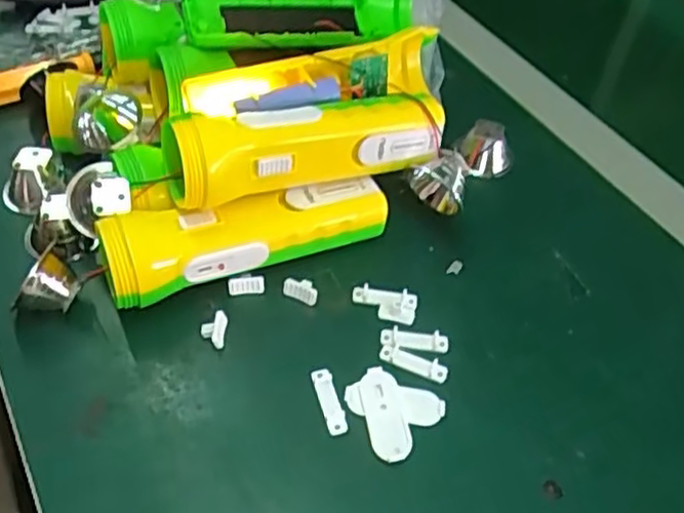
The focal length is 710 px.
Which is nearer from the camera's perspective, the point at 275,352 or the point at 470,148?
the point at 275,352

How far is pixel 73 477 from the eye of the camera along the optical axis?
1.079 ft

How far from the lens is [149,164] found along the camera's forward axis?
404 millimetres

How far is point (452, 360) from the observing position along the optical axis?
1.266 ft

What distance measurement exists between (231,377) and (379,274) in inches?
4.21

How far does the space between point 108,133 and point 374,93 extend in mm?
165

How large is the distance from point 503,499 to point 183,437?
0.157 meters

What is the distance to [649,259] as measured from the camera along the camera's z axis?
1.476 feet

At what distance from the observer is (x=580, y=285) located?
42.8 centimetres

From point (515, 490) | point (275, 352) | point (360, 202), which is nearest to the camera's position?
point (515, 490)

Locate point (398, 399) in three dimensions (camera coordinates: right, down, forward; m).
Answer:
(0.029, 0.074, 0.364)

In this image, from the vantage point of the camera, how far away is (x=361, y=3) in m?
0.480

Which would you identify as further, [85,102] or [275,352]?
[85,102]

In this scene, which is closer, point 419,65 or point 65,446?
point 65,446

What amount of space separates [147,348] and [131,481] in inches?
3.00

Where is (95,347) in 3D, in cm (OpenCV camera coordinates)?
(-13.3, 4.9, 38.2)

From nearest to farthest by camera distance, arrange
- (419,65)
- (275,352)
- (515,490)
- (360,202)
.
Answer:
1. (515,490)
2. (275,352)
3. (360,202)
4. (419,65)

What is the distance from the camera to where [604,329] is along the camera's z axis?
41.0cm

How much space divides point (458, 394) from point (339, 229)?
0.116 meters

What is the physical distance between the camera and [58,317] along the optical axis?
394mm

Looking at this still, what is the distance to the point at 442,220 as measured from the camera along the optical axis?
1.458 feet

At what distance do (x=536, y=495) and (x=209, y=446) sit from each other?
0.159m

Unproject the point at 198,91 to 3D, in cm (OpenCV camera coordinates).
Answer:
(-8.0, -9.2, 39.6)
